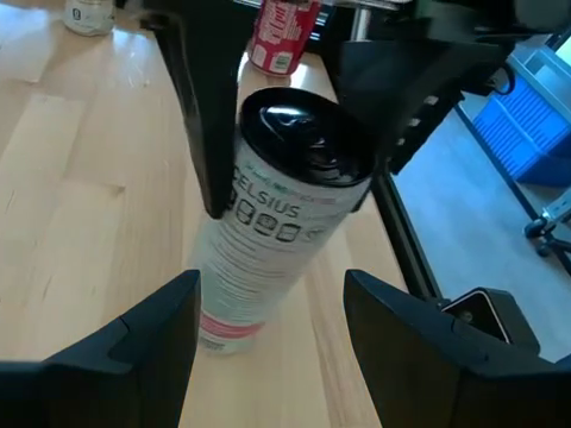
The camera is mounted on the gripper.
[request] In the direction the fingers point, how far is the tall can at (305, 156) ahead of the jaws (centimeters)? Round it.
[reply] Around 3 centimeters to go.
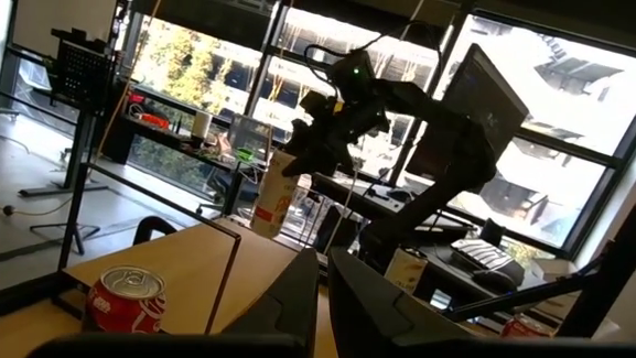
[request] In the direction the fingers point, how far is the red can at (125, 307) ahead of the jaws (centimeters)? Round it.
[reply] Around 14 centimeters to go.
